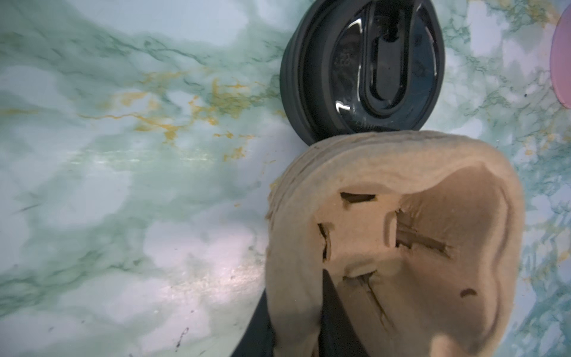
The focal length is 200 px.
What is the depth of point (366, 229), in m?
0.115
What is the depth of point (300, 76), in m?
0.110
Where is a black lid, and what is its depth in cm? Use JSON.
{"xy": [408, 68], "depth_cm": 11.1}
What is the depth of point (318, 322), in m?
0.068
